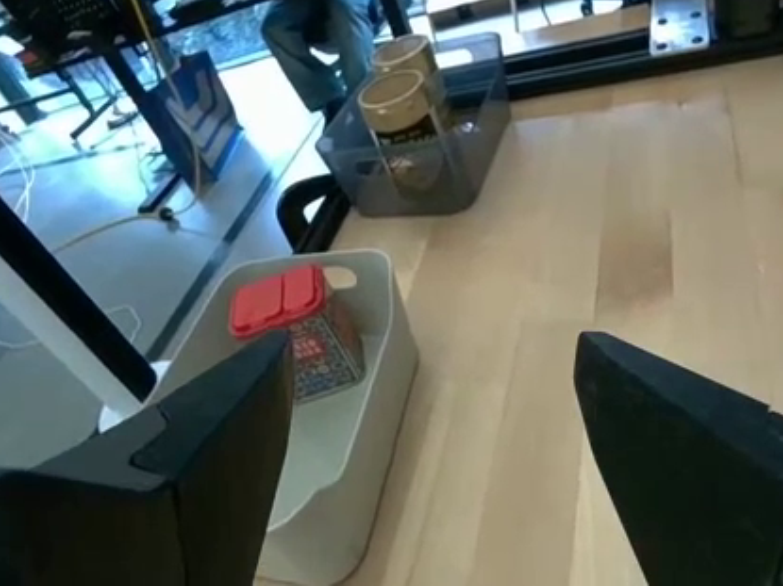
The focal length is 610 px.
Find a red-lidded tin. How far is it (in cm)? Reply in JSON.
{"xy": [287, 302], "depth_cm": 39.3}
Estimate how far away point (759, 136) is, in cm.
47.0
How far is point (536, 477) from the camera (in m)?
0.334
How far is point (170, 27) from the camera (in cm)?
220.4
